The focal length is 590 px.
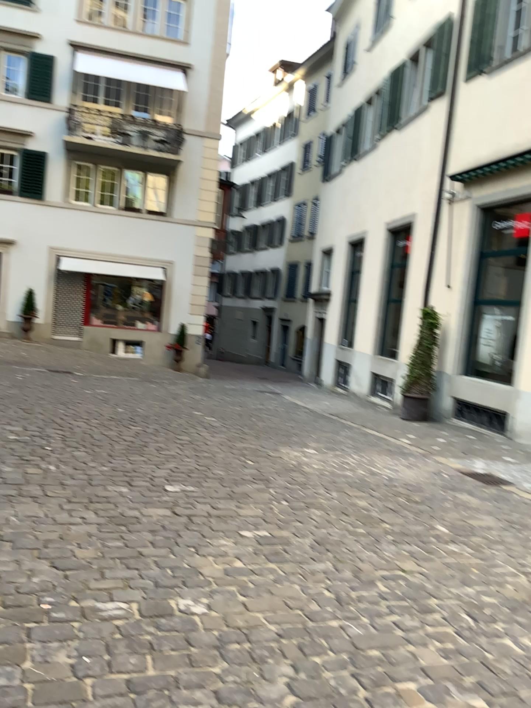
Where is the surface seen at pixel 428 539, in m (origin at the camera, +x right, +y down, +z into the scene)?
(1.11, 1.30, 3.98)

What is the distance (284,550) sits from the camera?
3443 millimetres

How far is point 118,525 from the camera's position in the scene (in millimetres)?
3510

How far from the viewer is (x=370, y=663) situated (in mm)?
2359

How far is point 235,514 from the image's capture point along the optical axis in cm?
400

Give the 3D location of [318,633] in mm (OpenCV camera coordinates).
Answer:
(230, 1233, 2535)

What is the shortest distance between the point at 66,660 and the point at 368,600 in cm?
147

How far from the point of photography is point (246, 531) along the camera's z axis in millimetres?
3691

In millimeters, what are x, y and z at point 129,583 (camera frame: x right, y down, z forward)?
(-629, 1109, 2758)

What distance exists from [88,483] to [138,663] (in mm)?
2248

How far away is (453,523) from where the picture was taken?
175 inches

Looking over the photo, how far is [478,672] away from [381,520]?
189 cm

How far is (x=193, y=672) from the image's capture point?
2.16 m

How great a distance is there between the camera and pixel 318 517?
4172 mm

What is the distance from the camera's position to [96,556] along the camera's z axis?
3.02m
